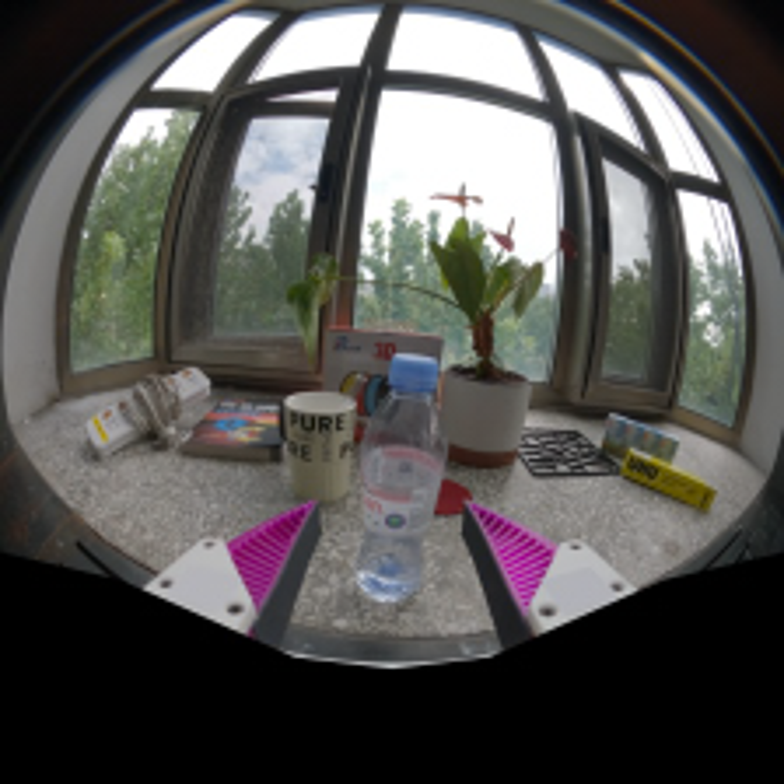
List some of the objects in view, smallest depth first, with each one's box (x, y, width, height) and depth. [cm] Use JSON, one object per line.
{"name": "clear plastic water bottle", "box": [357, 354, 91, 248], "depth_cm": 18.2}
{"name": "white mug", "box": [284, 392, 73, 108], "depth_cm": 34.4}
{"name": "red coaster", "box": [434, 480, 38, 34], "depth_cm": 41.5}
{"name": "potted plant", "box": [287, 186, 269, 280], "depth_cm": 48.0}
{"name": "book", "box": [178, 399, 106, 63], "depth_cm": 51.9}
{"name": "cardboard box", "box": [602, 413, 77, 49], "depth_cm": 54.2}
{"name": "cardboard box", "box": [322, 326, 122, 115], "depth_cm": 54.3}
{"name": "black square trivet", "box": [518, 427, 102, 49], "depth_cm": 56.8}

